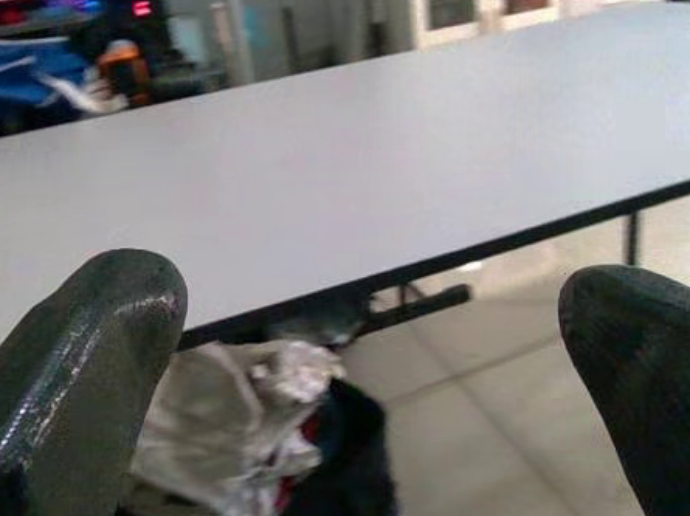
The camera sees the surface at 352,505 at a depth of 0.902 m.
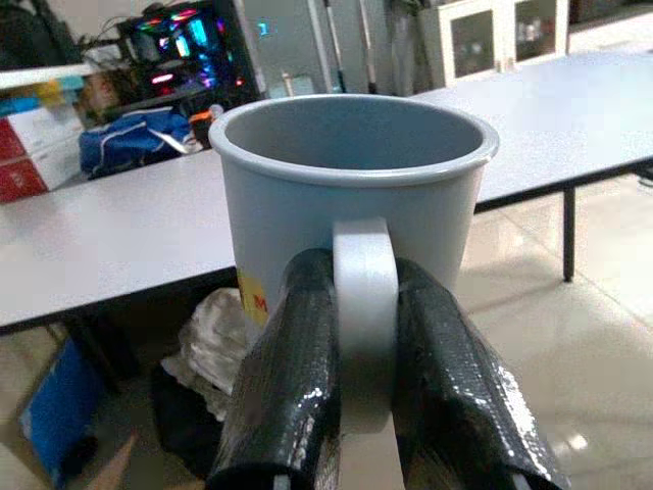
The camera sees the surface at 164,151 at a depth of 1.105 m.
